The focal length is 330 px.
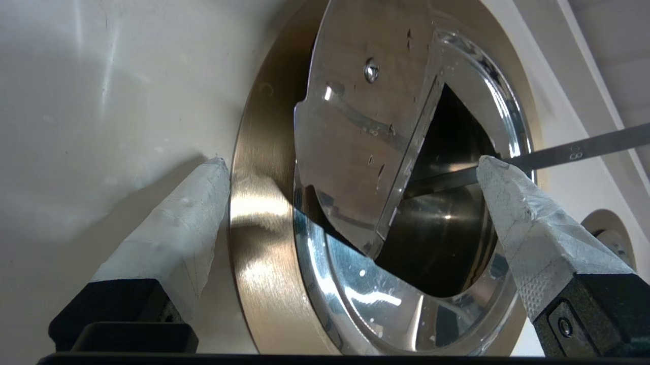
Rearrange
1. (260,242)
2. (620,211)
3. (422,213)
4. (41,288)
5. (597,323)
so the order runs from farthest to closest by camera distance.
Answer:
1. (620,211)
2. (422,213)
3. (260,242)
4. (41,288)
5. (597,323)

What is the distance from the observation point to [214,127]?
0.467 feet

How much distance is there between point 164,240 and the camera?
93 mm

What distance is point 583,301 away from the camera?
0.268 feet

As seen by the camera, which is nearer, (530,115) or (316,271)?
(316,271)

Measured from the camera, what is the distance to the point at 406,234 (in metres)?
0.21

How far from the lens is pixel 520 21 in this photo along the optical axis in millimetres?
309

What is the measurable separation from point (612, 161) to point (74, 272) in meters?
0.54

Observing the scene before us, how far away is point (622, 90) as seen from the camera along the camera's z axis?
0.35m

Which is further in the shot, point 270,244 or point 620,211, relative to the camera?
point 620,211

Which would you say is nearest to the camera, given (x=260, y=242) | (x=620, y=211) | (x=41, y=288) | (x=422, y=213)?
(x=41, y=288)

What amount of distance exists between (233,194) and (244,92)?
48mm

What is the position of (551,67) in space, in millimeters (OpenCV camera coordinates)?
(233, -124, 336)

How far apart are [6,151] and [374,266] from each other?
0.534 ft

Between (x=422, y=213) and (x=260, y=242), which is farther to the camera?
(x=422, y=213)

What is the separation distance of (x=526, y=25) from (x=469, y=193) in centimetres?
19.4

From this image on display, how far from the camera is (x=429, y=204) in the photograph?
8.91 inches

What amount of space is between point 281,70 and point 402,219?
118 millimetres

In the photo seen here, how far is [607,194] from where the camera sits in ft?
1.39

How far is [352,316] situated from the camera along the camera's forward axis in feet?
0.58

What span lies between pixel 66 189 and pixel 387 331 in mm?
169

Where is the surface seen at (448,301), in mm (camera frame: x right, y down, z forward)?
(84, 79, 225)

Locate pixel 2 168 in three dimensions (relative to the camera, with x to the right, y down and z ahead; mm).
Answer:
(-100, -6, 101)
